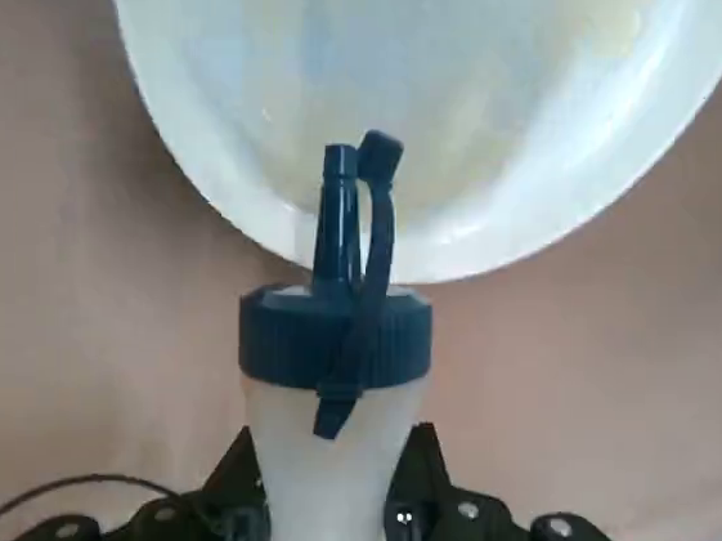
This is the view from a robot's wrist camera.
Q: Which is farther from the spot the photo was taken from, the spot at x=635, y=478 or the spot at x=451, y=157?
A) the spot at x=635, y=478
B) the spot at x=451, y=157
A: A
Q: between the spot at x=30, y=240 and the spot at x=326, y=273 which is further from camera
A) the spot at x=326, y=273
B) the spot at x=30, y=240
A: B
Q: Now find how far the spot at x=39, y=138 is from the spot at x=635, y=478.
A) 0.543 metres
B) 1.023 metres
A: A
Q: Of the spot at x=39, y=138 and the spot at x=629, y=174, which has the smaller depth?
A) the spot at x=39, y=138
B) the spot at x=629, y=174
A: A
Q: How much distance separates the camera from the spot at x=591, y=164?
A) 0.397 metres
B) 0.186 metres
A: B
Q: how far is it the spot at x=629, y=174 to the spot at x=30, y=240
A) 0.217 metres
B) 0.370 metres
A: A
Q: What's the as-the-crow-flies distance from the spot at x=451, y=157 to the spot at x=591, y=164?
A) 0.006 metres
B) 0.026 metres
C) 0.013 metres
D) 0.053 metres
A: D
